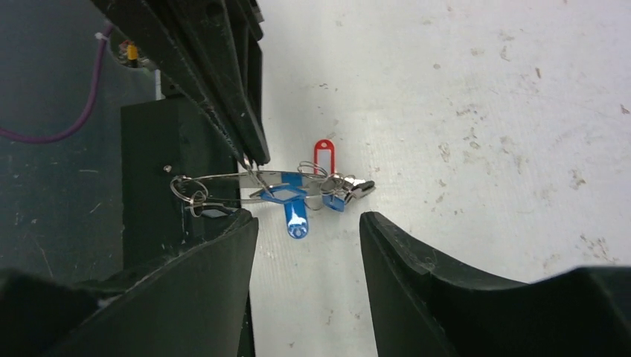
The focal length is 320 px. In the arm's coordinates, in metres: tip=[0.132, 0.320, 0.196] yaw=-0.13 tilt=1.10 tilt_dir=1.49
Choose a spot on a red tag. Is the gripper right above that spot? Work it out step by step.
Red tag: pixel (325, 149)
Spot straight below the gripper: (327, 236)
Offset right in the picture ≈ -0.002 m
Offset up in the picture ≈ 0.095 m
Picture right, in the arm's axes = (cos(yaw), sin(yaw)) = (cos(-0.13), sin(-0.13)) = (0.992, -0.130)
Picture up, in the arm's axes = (-sin(yaw), cos(yaw)) = (0.130, 0.992)
Move = offset right · picture right + offset up · picture up = -0.002 · (0.992, -0.130) + 0.095 · (0.130, 0.992) = (0.010, 0.095) m
Target = tip + move = (0.132, 0.320) + (0.010, 0.095) = (0.142, 0.415) m
Length of the move = √(0.010² + 0.095²) = 0.096 m
Lined up (within 0.02 m)? 0.096 ≥ 0.02, so no
